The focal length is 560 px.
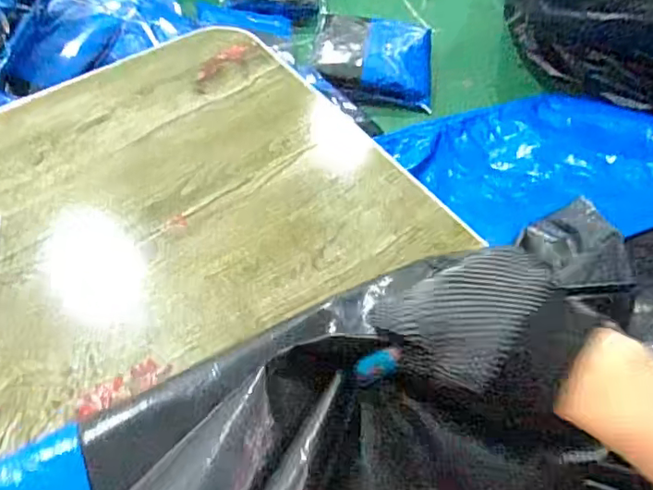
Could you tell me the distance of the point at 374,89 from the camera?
1.25 meters

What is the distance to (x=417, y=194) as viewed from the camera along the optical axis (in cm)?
54.6

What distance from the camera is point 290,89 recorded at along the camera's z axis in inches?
24.91

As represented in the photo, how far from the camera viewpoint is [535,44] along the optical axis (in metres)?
1.28

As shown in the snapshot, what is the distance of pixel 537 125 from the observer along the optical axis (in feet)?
3.84

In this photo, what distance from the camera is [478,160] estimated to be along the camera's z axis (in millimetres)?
1124

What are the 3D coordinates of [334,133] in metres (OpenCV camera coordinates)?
(0.008, -0.118, 0.594)

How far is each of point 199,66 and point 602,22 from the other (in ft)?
2.91

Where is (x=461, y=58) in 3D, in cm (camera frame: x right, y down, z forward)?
(34.2, -47.5, 145.1)

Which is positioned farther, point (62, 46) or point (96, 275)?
point (62, 46)

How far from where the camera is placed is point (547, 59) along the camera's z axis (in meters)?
1.26

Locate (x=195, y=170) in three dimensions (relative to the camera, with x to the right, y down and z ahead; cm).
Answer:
(-13.5, -7.6, 56.5)

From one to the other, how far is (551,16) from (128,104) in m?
0.96

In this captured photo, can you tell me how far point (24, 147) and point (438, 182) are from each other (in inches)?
29.15

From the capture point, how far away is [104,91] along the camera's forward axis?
0.64 meters

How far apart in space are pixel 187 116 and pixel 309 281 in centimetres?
25.2

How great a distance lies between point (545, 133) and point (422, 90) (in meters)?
0.29

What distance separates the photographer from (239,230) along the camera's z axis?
52.2cm

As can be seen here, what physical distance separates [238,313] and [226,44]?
38.4 centimetres

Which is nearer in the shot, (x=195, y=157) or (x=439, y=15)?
(x=195, y=157)

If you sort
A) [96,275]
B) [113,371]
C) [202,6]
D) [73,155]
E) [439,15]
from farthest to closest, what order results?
[439,15]
[202,6]
[73,155]
[96,275]
[113,371]

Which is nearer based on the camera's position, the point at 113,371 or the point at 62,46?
the point at 113,371

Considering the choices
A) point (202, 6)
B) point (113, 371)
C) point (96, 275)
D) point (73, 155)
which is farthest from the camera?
point (202, 6)
